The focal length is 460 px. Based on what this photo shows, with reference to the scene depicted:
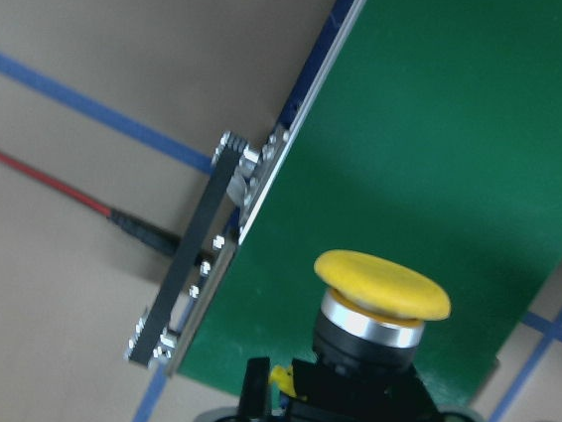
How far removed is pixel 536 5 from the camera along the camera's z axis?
20.0cm

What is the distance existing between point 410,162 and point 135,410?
0.249 meters

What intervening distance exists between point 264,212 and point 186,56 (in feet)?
0.364

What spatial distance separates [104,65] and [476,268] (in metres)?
0.227

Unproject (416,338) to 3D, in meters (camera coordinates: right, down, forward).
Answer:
(0.038, 0.035, 0.126)

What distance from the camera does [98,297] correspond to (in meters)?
0.294

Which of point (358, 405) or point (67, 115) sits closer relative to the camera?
point (358, 405)

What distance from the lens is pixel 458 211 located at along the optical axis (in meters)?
0.219

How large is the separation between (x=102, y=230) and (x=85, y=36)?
4.38 inches

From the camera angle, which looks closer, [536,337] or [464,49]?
[464,49]

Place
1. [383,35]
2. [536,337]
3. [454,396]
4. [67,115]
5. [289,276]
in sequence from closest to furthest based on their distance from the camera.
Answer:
1. [383,35]
2. [289,276]
3. [454,396]
4. [67,115]
5. [536,337]

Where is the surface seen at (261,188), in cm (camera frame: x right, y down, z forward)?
(-0.9, -1.1, 21.5)

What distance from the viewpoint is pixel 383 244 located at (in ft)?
0.725

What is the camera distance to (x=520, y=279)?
0.228 meters

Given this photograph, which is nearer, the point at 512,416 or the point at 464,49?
the point at 464,49

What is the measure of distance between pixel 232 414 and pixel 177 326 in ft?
0.408

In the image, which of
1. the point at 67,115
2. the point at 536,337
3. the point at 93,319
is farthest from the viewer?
the point at 536,337

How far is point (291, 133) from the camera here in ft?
0.681

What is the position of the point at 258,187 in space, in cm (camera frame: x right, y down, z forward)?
(-1.1, -1.1, 21.8)

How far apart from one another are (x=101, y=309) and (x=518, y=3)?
28.4cm

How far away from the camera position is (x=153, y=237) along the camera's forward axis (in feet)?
0.918

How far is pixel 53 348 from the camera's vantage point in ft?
0.985

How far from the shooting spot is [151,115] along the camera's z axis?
0.269 metres
